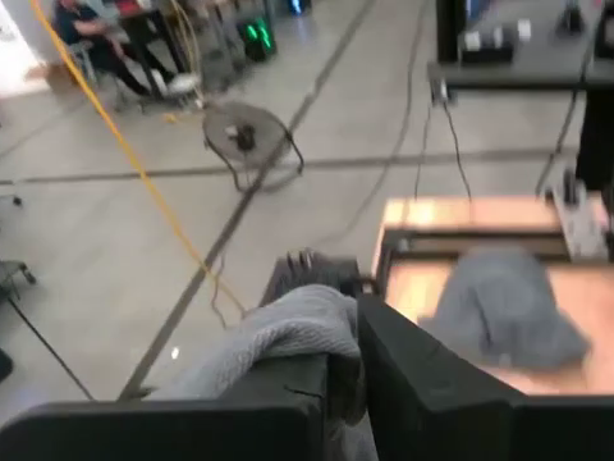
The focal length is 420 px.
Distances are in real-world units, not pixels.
The spot at pixel 131,164 lies at a distance from the spot at pixel 128,42 of about 152 centimeters.
The range offset of the spot at pixel 560,109 beyond the spot at pixel 426,357 is 267 centimeters.
The spot at pixel 62,234 has a depth from the camera of 289 centimeters.
The spot at pixel 131,164 lies at roughly 359 centimeters from the camera.
Weighing the spot at pixel 128,42 against the spot at pixel 246,63 for camera distance, the nearer is the spot at pixel 128,42.
The vector from the spot at pixel 246,63 to the spot at pixel 62,234 has a length of 320 centimeters.
